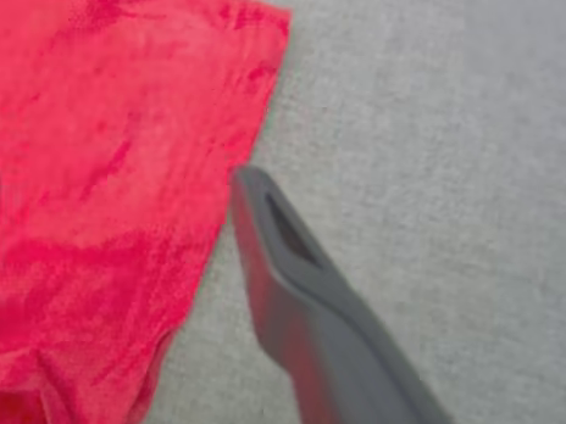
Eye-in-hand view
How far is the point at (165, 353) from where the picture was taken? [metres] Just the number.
0.185

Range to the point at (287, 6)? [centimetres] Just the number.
23.8

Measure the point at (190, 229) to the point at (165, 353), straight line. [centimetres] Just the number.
4.0

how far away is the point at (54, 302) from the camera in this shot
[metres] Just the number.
0.176

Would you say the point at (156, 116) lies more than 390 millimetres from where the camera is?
no

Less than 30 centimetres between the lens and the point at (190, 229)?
yes

